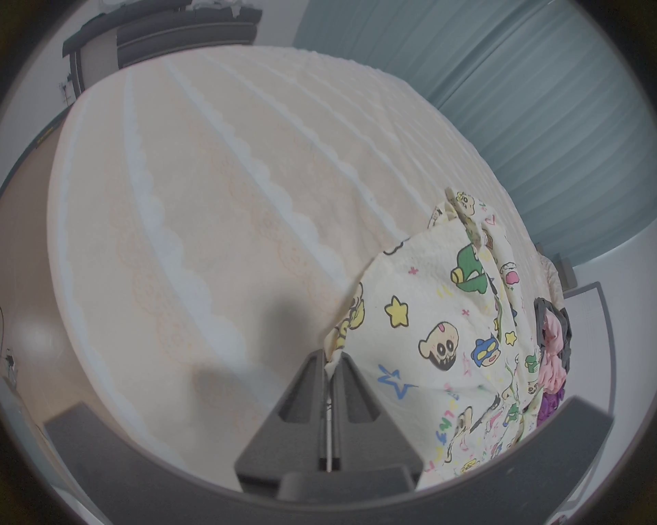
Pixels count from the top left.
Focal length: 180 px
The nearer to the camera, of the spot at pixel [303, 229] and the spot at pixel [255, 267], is the spot at pixel [255, 267].
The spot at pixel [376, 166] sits 17.9 cm from the camera.
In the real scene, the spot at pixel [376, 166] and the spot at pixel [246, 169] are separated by 13.7 cm, point to point.
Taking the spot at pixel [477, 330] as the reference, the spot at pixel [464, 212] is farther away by 7.3 cm.
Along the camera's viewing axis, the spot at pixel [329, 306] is 10.4 cm out.
